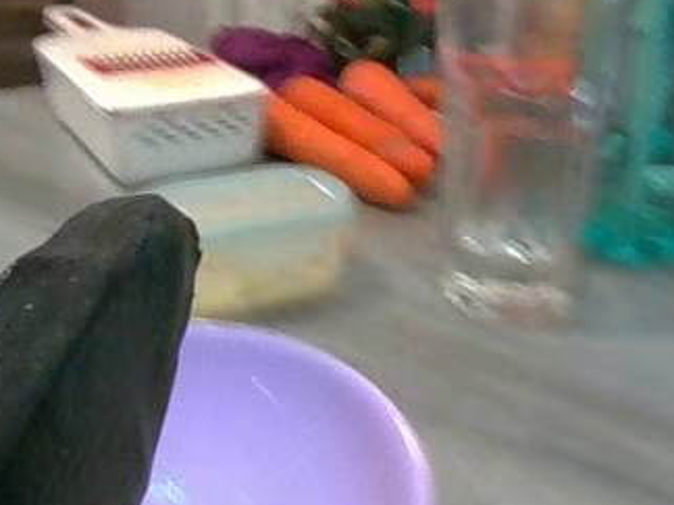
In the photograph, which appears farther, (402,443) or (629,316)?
(629,316)

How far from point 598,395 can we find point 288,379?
0.158 m

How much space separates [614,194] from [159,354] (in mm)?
366

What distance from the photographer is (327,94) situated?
0.589 meters

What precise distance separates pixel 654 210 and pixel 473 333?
4.55 inches

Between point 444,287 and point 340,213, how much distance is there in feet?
0.239

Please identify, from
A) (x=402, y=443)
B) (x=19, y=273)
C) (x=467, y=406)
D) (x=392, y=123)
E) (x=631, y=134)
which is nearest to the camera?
(x=19, y=273)

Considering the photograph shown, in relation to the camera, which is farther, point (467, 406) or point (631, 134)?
point (631, 134)

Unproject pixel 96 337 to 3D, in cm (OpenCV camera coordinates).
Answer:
(-1.9, 0.7, 7.2)

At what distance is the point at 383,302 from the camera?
417mm

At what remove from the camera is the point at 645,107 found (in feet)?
1.286

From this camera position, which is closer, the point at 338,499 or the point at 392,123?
the point at 338,499

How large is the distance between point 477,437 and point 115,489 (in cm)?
25.1

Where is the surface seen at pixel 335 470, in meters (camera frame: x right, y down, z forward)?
(0.000, 0.055, 0.217)

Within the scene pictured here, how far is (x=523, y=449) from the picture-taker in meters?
0.306

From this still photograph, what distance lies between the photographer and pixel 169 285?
9.2 centimetres

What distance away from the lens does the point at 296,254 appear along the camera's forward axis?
0.374 meters

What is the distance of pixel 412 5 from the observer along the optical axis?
2.139ft

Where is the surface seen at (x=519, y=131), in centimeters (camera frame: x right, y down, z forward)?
(7.7, -5.1, 34.9)

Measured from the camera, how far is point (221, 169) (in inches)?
21.61

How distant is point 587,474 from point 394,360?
10.2cm

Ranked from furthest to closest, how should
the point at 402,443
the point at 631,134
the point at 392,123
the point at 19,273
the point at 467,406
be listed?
1. the point at 392,123
2. the point at 631,134
3. the point at 467,406
4. the point at 402,443
5. the point at 19,273

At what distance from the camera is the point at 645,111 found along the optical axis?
1.289 ft
